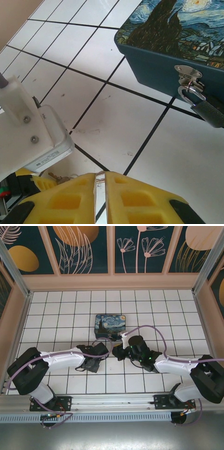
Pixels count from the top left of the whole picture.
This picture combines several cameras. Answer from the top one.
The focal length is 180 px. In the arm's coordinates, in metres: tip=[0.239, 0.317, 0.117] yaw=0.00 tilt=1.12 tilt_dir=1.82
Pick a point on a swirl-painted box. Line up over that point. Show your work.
Swirl-painted box: at (180, 46)
Where the gripper would land: (151, 207)
Error right in the picture: about 0.061 m
Error up in the picture: about 0.103 m
Picture right, in the arm's axes = (cos(yaw), sin(yaw)) = (cos(0.00), sin(0.00)) = (1.000, 0.000)
Picture up, in the arm's axes = (-sin(yaw), cos(yaw)) = (0.000, 1.000)
Move = error right * picture right + error up * picture up = 0.061 * (1.000, 0.000) + 0.103 * (0.000, 1.000) = (0.061, 0.103) m
Goal = tip + move = (0.239, 0.317) + (0.061, 0.103) = (0.300, 0.420) m
Length of the move = sqrt(0.061^2 + 0.103^2) = 0.120 m
Lined up before moving (within 0.02 m)? 0.120 >= 0.02, so no
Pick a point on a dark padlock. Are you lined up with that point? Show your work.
Dark padlock: at (208, 112)
Where the gripper would land: (151, 207)
Error right in the picture: about 0.069 m
Error up in the picture: about 0.066 m
Picture right, in the arm's axes = (cos(yaw), sin(yaw)) = (cos(0.00), sin(0.00)) = (1.000, 0.000)
Picture up, in the arm's axes = (-sin(yaw), cos(yaw)) = (0.000, 1.000)
Move = error right * picture right + error up * picture up = 0.069 * (1.000, 0.000) + 0.066 * (0.000, 1.000) = (0.069, 0.066) m
Goal = tip + move = (0.239, 0.317) + (0.069, 0.066) = (0.308, 0.383) m
Length of the move = sqrt(0.069^2 + 0.066^2) = 0.095 m
Lined up (within 0.02 m)? 0.095 >= 0.02, so no
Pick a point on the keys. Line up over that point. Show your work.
Keys: at (57, 178)
Where the gripper would land: (151, 207)
Error right in the picture: about -0.113 m
Error up in the picture: about 0.040 m
Picture right, in the arm's axes = (cos(yaw), sin(yaw)) = (cos(0.00), sin(0.00)) = (1.000, 0.000)
Picture up, in the arm's axes = (-sin(yaw), cos(yaw)) = (0.000, 1.000)
Move = error right * picture right + error up * picture up = -0.113 * (1.000, 0.000) + 0.040 * (0.000, 1.000) = (-0.113, 0.040) m
Goal = tip + move = (0.239, 0.317) + (-0.113, 0.040) = (0.126, 0.357) m
Length of the move = sqrt((-0.113)^2 + 0.040^2) = 0.120 m
Lined up before moving (within 0.02 m)? 0.120 >= 0.02, so no
